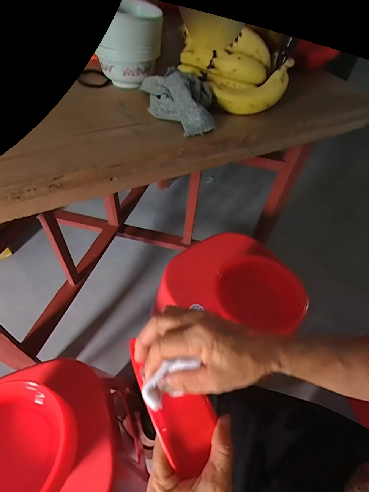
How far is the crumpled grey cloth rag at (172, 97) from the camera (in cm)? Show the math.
Edges: (140, 89), (209, 89)
True span ≈ 10.9 cm
Span in pixels = 209 - 140 = 69 px
Focal length ≈ 270 px
Distance = focal length * true span / span in pixels = 270 * 10.9 / 69 = 42.7 cm
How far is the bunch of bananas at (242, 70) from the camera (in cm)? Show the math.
Edges: (177, 66), (292, 66)
True span ≈ 19.3 cm
Span in pixels = 292 - 177 = 115 px
Distance = focal length * true span / span in pixels = 270 * 19.3 / 115 = 45.3 cm
